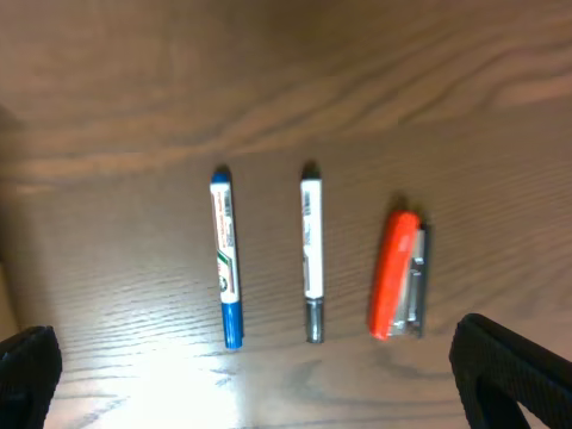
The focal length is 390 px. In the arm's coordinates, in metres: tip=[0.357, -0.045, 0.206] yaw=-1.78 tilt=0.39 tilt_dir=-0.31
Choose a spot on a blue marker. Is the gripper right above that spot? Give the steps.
Blue marker: pixel (219, 180)
Going straight down, the gripper lands at: (231, 248)
Offset right in the picture ≈ -0.010 m
Offset up in the picture ≈ 0.053 m
Picture right, in the arm's axes = (cos(yaw), sin(yaw)) = (cos(-1.78), sin(-1.78)) = (-0.208, -0.978)
Picture up, in the arm's axes = (-sin(yaw), cos(yaw)) = (0.978, -0.208)
Move = offset right × picture right + offset up × picture up = -0.010 × (-0.208, -0.978) + 0.053 × (0.978, -0.208) = (0.054, -0.001) m
New position = tip + move = (0.357, -0.045) + (0.054, -0.001) = (0.411, -0.046) m
Distance to move = √(0.054² + (-0.001)²) = 0.054 m
Lined up (within 0.02 m)? 0.054 ≥ 0.02, so no
